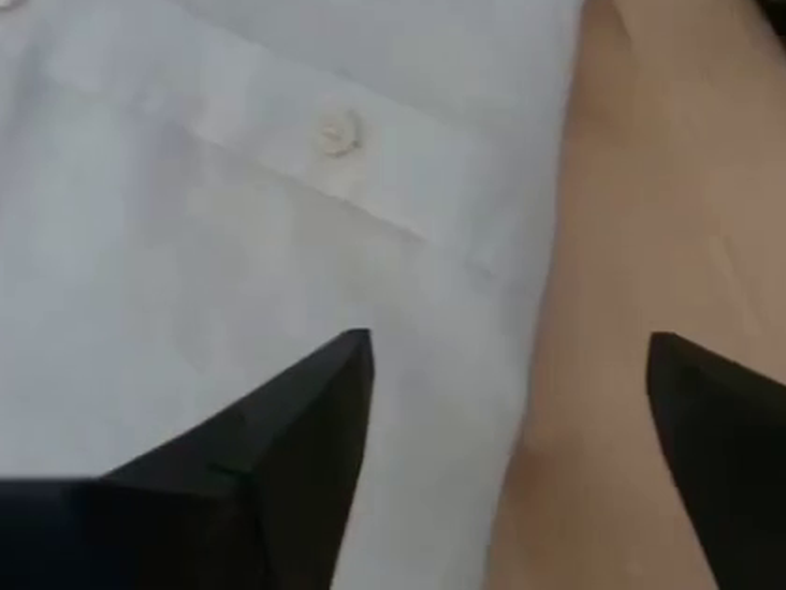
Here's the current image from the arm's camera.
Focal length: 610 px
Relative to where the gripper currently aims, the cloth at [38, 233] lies 13.1 cm to the left and 0.5 cm up.
